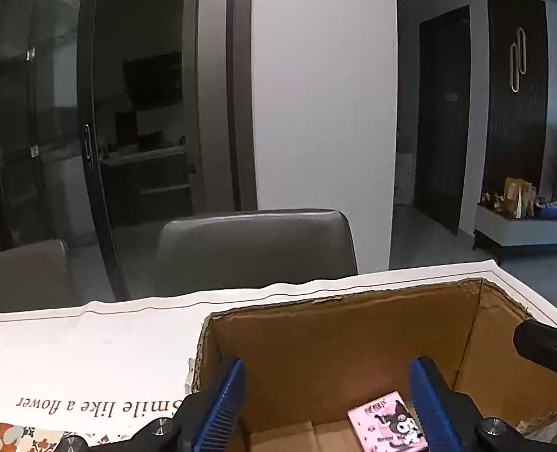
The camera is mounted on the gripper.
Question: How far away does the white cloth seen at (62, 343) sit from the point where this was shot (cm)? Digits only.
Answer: 43.2

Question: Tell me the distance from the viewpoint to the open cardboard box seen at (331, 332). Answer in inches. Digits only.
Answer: 9.3

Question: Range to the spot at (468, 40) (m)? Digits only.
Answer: 2.069

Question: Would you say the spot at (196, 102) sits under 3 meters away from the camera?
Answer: Yes

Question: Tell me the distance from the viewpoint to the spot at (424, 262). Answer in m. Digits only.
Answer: 2.166

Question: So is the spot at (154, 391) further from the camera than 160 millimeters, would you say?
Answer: Yes

